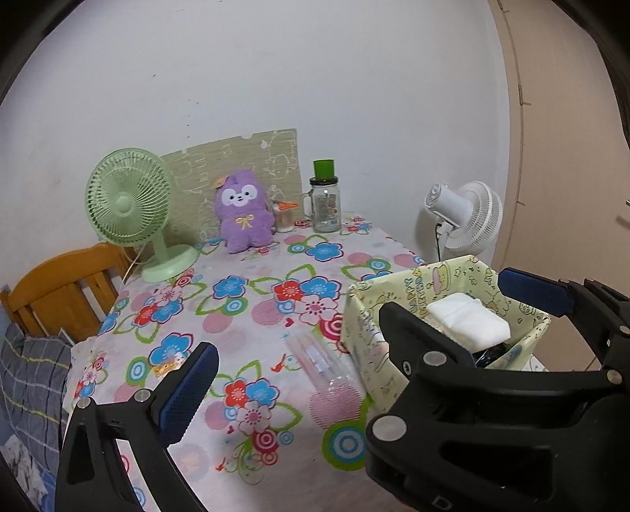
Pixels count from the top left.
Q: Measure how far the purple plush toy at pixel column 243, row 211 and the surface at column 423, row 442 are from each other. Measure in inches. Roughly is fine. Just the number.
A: 23
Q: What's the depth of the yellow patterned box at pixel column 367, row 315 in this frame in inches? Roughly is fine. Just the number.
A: 8
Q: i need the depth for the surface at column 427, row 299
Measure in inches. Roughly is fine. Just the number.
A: 11
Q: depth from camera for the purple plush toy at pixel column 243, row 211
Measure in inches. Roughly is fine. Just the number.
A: 22
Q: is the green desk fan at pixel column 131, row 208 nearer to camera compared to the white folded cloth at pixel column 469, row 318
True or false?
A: false
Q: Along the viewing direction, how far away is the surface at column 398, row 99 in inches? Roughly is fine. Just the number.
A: 24
